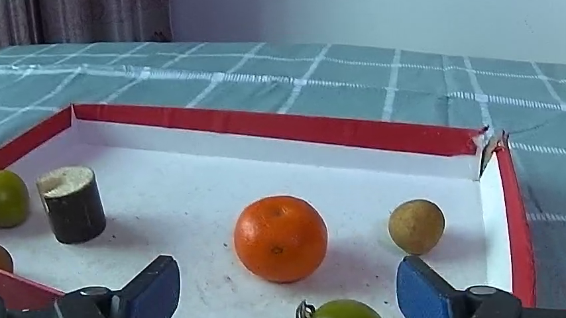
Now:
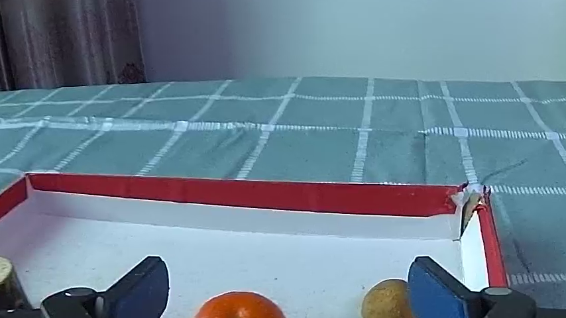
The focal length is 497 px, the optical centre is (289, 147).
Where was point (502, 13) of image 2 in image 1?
[525, 3]
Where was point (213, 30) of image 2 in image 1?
[242, 4]
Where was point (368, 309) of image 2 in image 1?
[395, 227]
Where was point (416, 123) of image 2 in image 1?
[440, 88]
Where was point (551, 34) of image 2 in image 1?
out of view
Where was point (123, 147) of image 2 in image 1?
[161, 92]
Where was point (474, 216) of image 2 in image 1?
[493, 157]
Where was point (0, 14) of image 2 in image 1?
out of view
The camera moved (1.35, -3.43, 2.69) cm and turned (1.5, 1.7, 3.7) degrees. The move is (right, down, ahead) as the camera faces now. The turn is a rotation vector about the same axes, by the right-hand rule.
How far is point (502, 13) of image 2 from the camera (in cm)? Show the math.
Match in image 1: (525, 3)
Lens distortion: too large to triangulate
Depth ≈ 94.7 cm
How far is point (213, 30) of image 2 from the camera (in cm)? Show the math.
Match in image 1: (242, 4)
Lens distortion: small
Corrected for the turn = (242, 4) rotated by (-1.5, -1.7, -3.7) degrees = (219, 21)
Parallax in y = 21 - 30 = -9 px, too small to triangulate
Depth ≈ 128.3 cm
